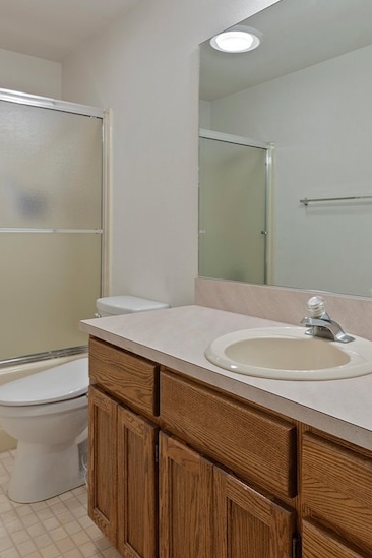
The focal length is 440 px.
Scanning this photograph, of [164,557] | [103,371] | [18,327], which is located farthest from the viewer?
[18,327]

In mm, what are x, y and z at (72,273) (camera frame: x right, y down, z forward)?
(-682, -47, 2799)

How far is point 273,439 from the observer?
924 millimetres

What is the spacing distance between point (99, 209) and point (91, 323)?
4.35 feet

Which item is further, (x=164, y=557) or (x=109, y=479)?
(x=109, y=479)

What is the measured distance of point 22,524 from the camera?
6.27 feet

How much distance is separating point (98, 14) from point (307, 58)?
159 cm

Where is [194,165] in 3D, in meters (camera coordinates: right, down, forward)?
(0.04, -0.52, 1.97)

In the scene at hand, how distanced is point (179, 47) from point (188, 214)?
2.62ft

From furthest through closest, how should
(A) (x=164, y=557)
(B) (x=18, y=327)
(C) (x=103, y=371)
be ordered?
(B) (x=18, y=327) → (C) (x=103, y=371) → (A) (x=164, y=557)

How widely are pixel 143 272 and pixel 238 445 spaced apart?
4.84 ft

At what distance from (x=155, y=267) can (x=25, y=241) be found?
845 millimetres

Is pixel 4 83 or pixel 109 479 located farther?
pixel 4 83

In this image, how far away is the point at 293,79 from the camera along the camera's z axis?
150 centimetres

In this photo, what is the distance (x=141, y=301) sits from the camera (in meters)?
2.34

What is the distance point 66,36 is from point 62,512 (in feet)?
8.64

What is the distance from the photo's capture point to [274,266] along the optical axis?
64.3 inches

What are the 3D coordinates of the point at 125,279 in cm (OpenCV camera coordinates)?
(-34, -1, 258)

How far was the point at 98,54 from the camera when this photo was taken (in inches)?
107

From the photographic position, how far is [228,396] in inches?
41.5

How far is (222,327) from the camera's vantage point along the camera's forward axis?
155cm

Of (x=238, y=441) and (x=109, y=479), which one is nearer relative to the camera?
(x=238, y=441)

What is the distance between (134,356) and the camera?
1.40m
